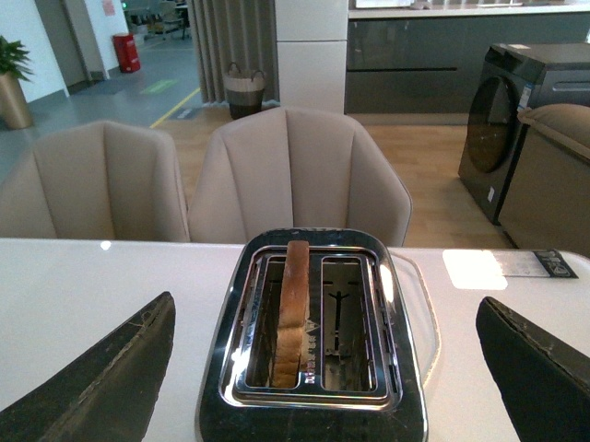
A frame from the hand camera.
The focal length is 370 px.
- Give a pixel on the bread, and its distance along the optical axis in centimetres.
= (293, 308), 26.7 cm
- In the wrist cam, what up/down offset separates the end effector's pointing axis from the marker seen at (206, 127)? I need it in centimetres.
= Not in frame.
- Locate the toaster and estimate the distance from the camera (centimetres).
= (313, 409), 23.0 cm
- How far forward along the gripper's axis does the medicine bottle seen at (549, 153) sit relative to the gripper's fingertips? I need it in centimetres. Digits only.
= Not in this picture.
